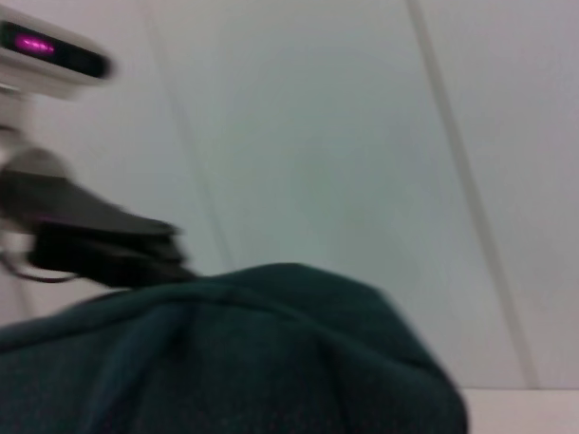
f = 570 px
**Less than 24 cm from the camera: is that where the pale wall at (370, 129) is?**
no

**How far do you reckon the pale wall at (370, 129) is from point (202, 179)?**
Approximately 27.7 cm.

**i need the depth for point (551, 20)**
Looks like 43.1 cm.

**how far is it point (68, 122) to point (122, 1)**
Just about 27.0 cm.

**camera to point (530, 219) distance pls**
I'd estimate 47.7 cm.

